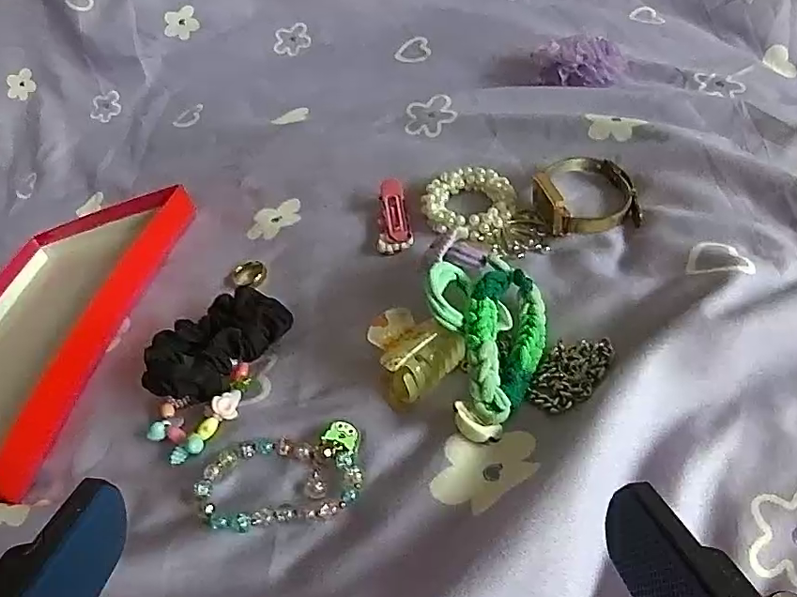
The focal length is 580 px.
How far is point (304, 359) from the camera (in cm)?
29.2
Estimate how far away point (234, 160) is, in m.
0.49
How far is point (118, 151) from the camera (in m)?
0.60
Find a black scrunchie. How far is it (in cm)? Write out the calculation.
Pixel: (190, 360)
Opposite edges: (146, 390), (283, 305)
Apparent span = √((283 − 146)² + (390 − 305)²) = 161 px
True span ≈ 8.5 cm
Depth = focal length × true span / apparent span = 580 × 8.5 / 161 = 30.6 cm
